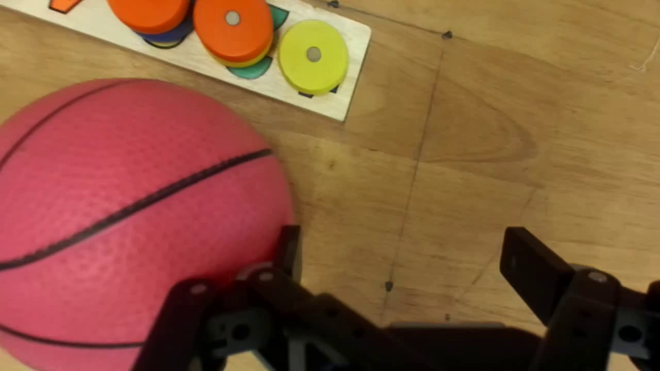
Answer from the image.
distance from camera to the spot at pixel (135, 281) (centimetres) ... 12
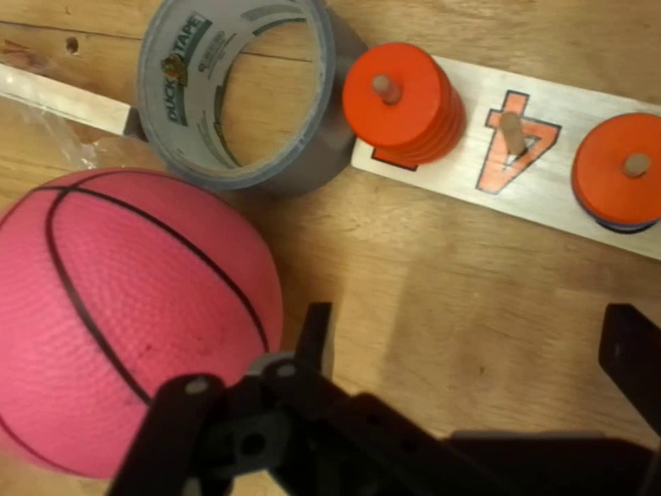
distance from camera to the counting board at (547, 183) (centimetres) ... 19
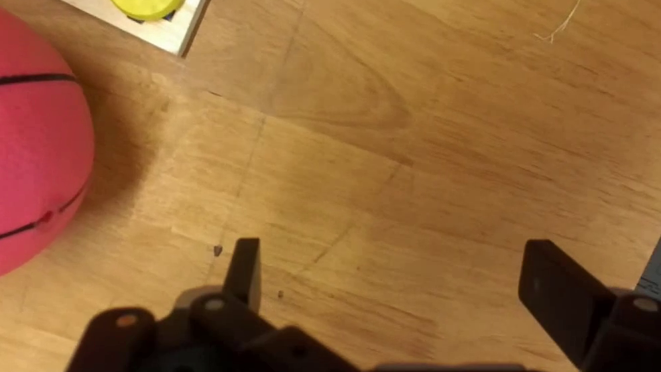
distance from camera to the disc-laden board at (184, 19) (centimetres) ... 23
